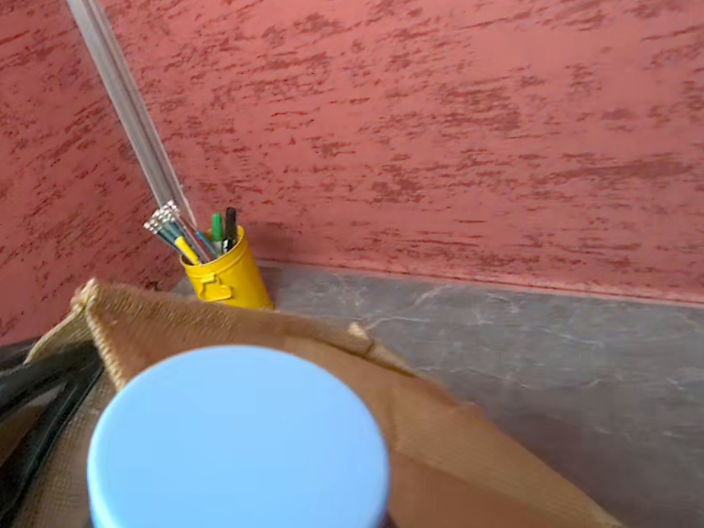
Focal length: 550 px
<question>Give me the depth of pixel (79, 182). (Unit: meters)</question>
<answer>0.795 m</answer>
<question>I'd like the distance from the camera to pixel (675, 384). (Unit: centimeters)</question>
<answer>53.3 cm</answer>
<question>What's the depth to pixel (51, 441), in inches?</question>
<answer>8.3 in</answer>
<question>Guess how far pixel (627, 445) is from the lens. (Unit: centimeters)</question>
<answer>49.9 cm</answer>
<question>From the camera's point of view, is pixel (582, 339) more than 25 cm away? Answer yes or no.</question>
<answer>yes</answer>
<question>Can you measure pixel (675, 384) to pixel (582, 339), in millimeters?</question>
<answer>80 mm</answer>
